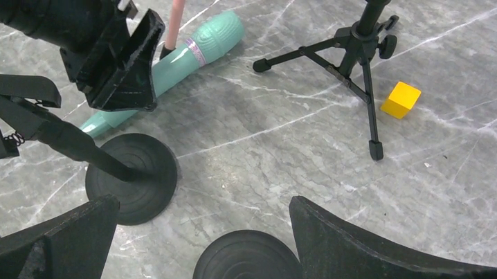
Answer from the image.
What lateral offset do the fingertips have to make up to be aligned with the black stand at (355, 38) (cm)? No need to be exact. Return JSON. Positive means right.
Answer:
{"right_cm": 14}
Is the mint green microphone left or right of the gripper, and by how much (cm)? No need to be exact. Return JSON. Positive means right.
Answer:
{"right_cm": 1}
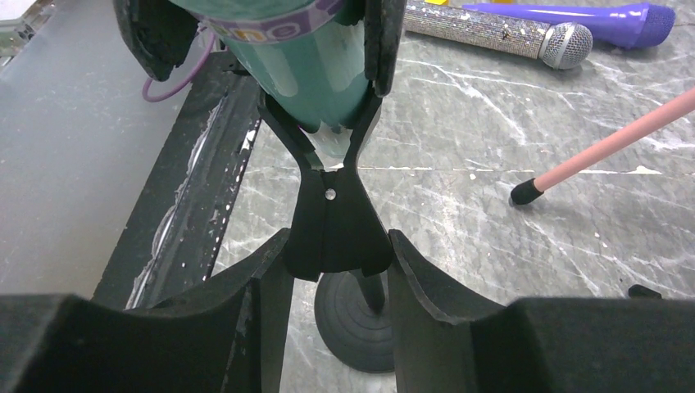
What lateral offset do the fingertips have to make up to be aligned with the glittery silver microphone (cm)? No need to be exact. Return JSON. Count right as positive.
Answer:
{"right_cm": 23}
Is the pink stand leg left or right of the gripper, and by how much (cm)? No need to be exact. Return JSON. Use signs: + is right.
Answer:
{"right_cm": 22}
